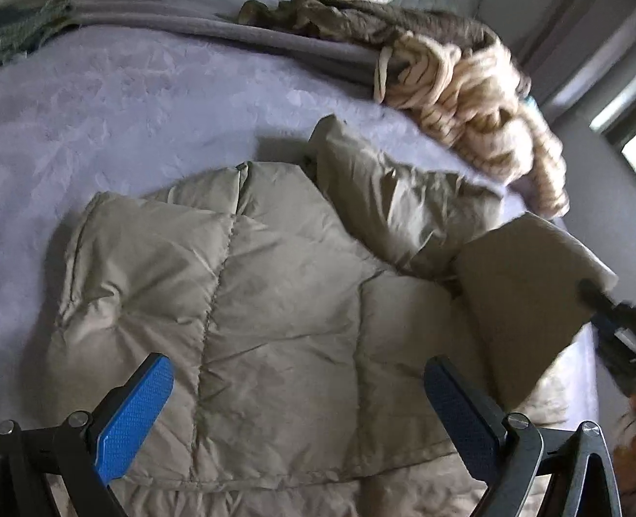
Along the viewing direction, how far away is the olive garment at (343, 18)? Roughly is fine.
335 millimetres from the camera.
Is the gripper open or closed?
Open, jaws apart
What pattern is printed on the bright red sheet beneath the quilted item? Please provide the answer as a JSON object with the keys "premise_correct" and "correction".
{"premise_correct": false, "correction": "The sheet beneath the quilted item is a muted greyish purple, not bright red."}
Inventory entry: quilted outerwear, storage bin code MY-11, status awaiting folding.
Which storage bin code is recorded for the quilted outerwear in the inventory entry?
The recorded storage bin code is MY-11.
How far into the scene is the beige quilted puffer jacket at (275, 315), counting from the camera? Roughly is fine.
The depth is 169 millimetres.
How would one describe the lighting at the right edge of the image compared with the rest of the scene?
A bright patch in an otherwise dim scene
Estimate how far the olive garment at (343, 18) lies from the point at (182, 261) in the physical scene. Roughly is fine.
That's roughly 412 millimetres.
